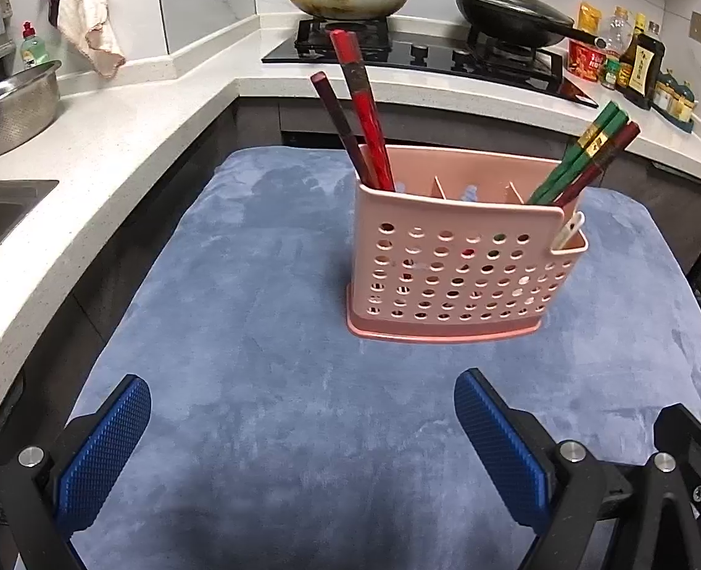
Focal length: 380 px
Of the spot at <455, 209> and the pale white utensil handle located at <569, 230>, the camera is closer to the spot at <455, 209>.
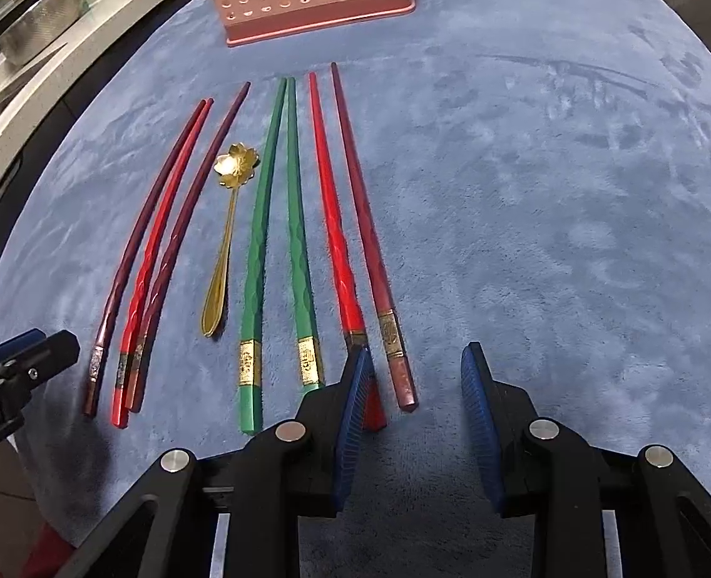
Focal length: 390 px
Of the spot at <545, 186> and the spot at <434, 408>, the camera is closer to the spot at <434, 408>.
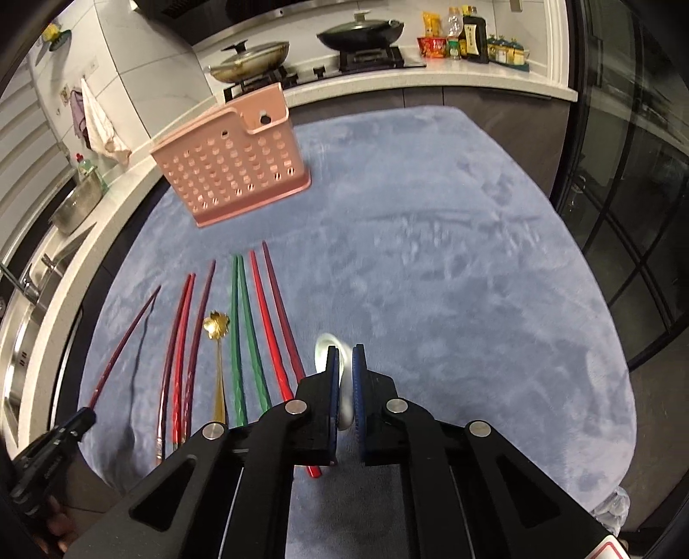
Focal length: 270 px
Of the spot at <408, 447> and the spot at <480, 296>, the camera is closer to the spot at <408, 447>.
